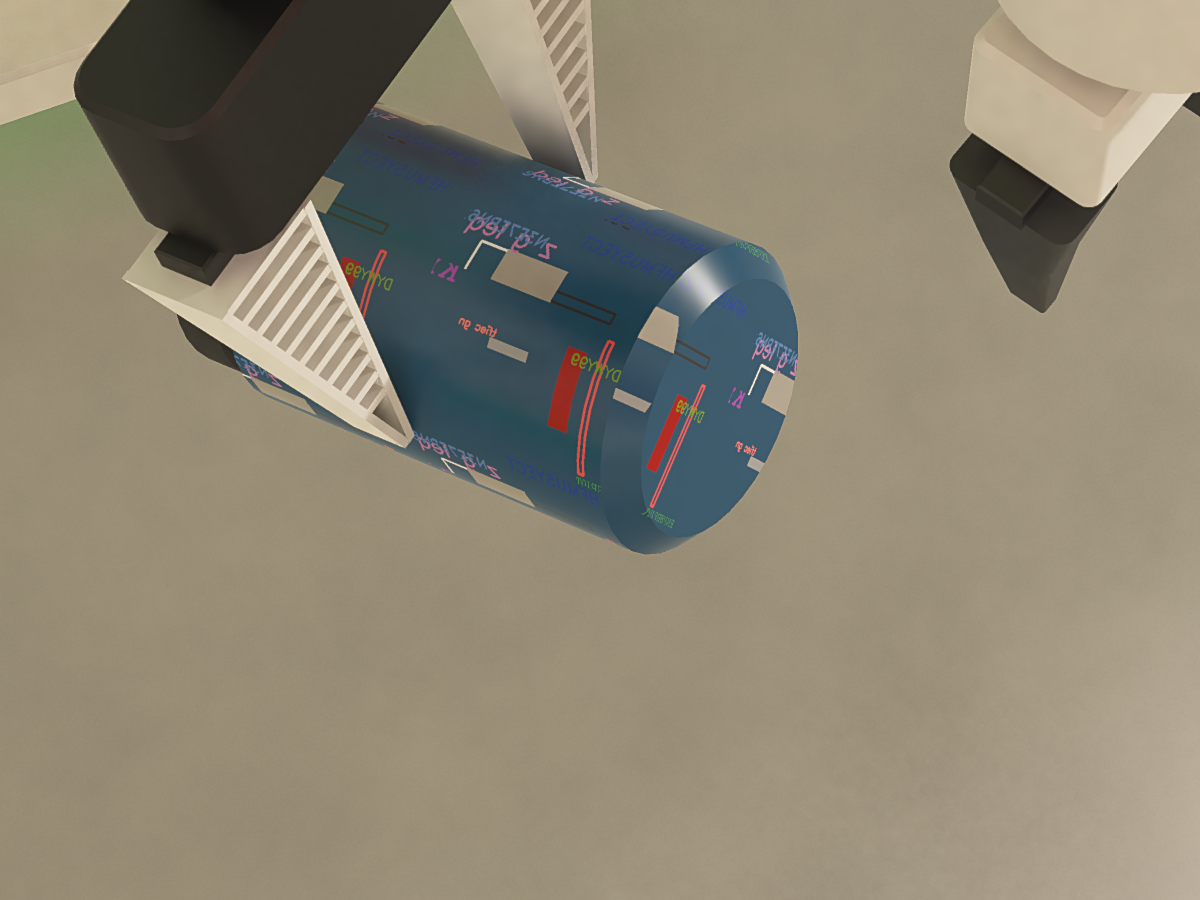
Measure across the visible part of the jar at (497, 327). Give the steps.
Real size ≈ 6.8 cm
Edge pixels: (438, 468), (563, 172)
Apparent size = √((563 − 438)² + (468 − 172)²) = 321 px
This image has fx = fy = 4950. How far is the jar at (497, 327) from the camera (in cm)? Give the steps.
Depth = focal length × real size / apparent size = 4950 × 6.8 / 321 = 104.9 cm
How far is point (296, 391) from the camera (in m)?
1.069
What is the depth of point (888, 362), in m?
1.976
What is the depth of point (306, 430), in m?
1.965
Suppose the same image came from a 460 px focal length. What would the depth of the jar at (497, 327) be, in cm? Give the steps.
Depth = focal length × real size / apparent size = 460 × 6.8 / 321 = 9.7 cm
